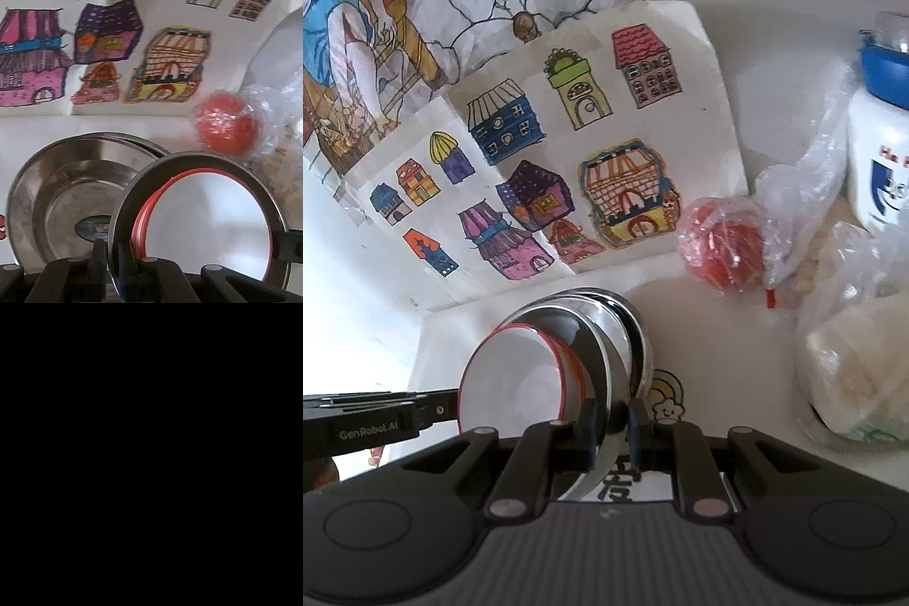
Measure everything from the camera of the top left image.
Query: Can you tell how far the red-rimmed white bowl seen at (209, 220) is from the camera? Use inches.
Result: about 6.8 in
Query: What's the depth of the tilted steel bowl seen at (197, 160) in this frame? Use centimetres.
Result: about 17.9 cm
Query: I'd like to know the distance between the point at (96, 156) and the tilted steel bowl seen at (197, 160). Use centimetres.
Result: about 10.6 cm
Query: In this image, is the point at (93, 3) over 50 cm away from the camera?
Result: no
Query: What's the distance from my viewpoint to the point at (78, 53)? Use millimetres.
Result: about 243 mm
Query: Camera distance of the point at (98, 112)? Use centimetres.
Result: about 31.0 cm
